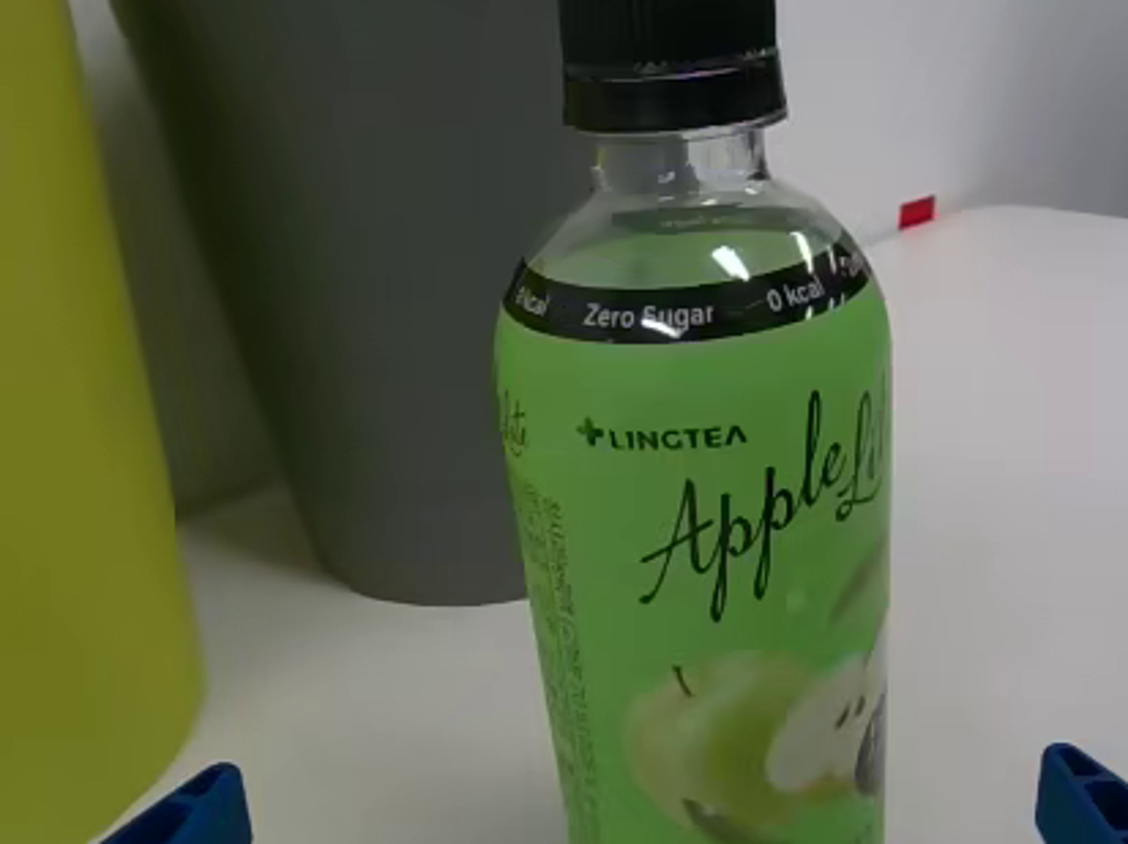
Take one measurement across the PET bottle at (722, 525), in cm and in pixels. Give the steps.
Real size ≈ 6.0 cm
Endpoints: (517, 525), (889, 525)
Size in pixels = 889 - 517 = 372 px
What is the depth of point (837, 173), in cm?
69.7
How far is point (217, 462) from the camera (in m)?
0.479
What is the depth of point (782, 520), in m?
0.155
